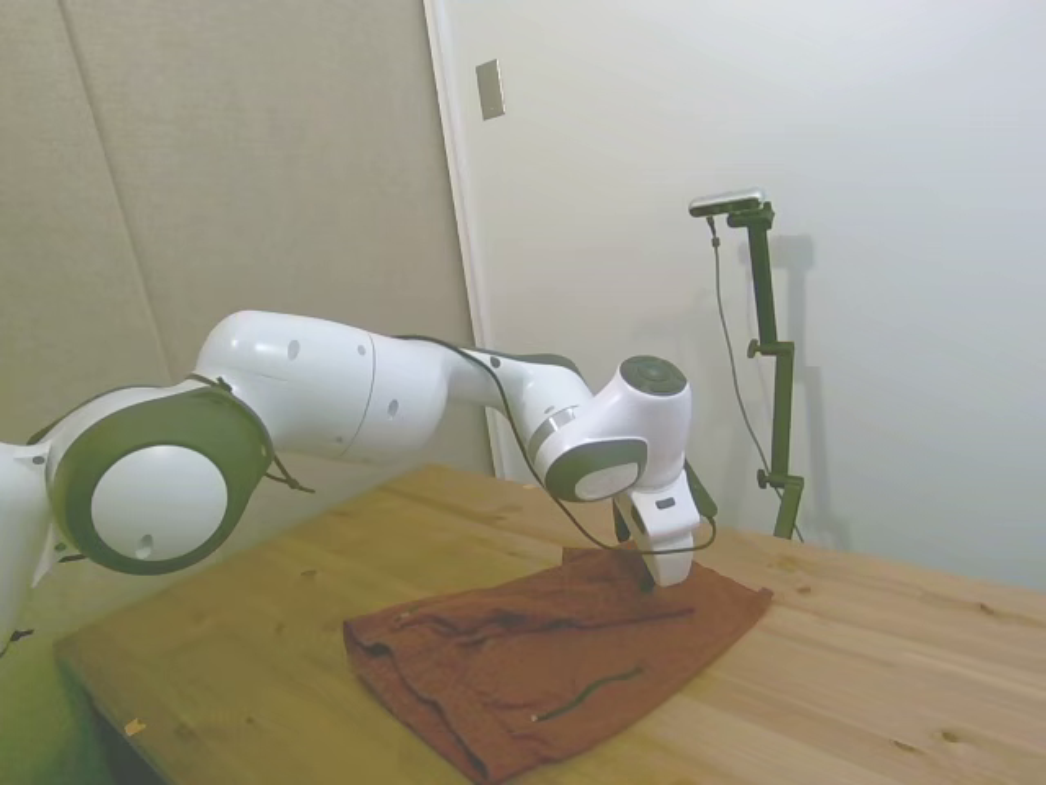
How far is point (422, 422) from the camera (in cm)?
50.4
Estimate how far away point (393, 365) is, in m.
0.491
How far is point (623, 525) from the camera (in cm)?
88.8
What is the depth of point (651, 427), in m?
0.643
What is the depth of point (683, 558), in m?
0.716
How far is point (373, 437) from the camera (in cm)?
48.4
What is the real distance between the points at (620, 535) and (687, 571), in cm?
17.7
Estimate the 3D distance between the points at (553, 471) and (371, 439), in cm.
21.2
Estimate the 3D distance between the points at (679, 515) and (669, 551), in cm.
4.3
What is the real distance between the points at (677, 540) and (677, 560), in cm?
2.3
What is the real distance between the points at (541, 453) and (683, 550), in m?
0.204
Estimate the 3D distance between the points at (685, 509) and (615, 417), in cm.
15.3
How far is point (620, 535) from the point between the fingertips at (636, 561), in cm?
4.2
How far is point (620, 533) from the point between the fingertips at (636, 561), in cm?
4.3
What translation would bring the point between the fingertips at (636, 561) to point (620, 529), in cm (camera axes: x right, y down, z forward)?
-2.1, -4.3, 0.9
